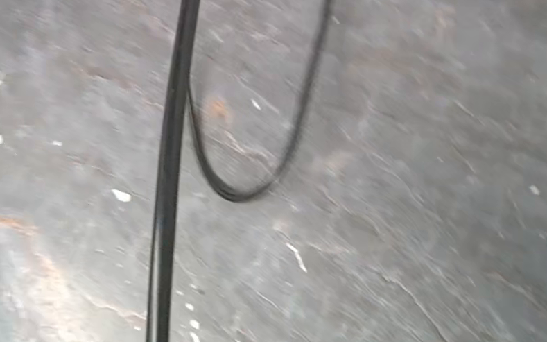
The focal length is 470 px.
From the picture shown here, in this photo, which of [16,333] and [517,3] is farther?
[517,3]

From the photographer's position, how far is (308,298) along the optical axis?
0.915 ft

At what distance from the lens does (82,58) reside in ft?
1.067

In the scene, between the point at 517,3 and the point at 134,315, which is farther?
the point at 517,3

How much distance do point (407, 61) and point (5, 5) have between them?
310 millimetres

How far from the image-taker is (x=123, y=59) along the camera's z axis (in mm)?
323

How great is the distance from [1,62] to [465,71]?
326 mm

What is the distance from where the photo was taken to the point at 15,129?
31.7 centimetres

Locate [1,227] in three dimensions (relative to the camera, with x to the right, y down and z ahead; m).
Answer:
(-0.194, 0.039, 0.301)

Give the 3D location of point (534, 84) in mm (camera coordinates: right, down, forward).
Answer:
(136, -46, 296)

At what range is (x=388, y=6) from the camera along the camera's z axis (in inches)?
12.36

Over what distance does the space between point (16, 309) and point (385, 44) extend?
287 mm

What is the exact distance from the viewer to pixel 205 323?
0.279m

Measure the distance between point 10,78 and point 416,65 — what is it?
288 mm

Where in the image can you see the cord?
(173,80)

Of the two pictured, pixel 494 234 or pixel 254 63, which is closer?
pixel 494 234

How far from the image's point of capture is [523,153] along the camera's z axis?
28.9cm

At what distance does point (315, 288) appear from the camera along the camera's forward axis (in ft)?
0.918
